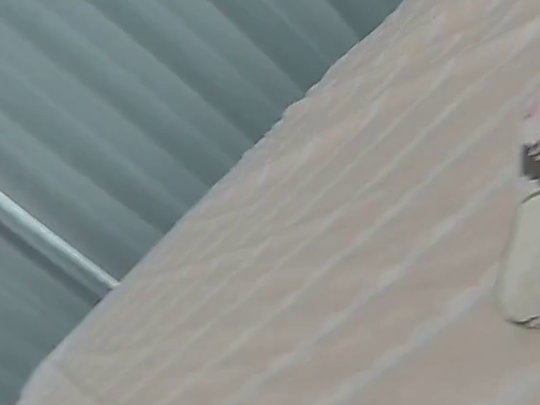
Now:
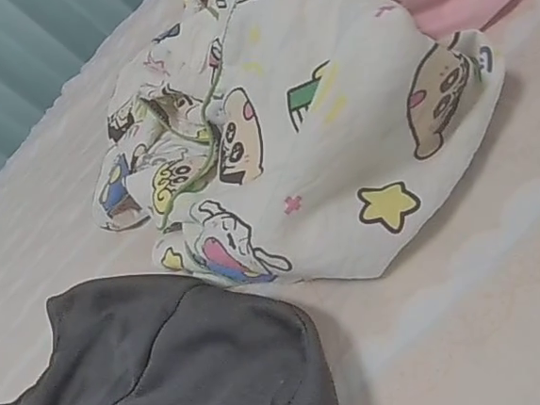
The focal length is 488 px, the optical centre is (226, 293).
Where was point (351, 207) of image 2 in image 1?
out of view
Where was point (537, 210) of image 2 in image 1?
out of view
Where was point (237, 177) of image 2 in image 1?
out of view
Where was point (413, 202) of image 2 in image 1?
out of view
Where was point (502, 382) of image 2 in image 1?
out of view
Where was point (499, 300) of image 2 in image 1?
out of view
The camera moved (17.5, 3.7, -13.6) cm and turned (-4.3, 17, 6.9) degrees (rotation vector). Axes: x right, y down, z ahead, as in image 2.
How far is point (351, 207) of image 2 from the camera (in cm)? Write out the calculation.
Match in image 1: out of view, so can't triangulate
Estimated depth ~ 18.0 cm
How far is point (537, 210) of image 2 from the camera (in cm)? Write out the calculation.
Match in image 1: out of view, so can't triangulate
Estimated depth ~ 16.0 cm
